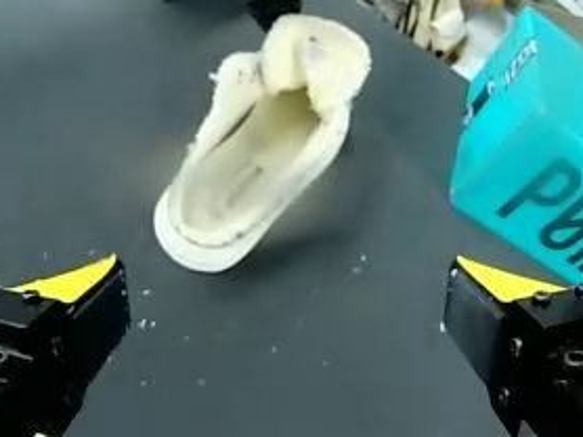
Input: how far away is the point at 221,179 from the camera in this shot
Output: 34.5 cm.
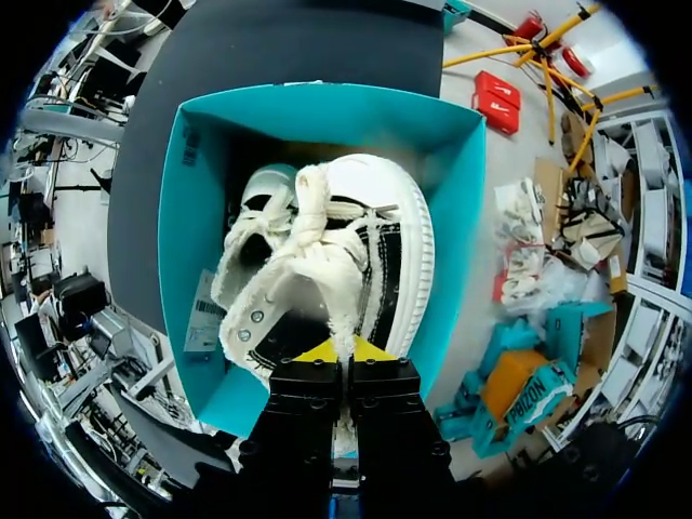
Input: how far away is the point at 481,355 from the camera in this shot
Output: 120.4 cm.
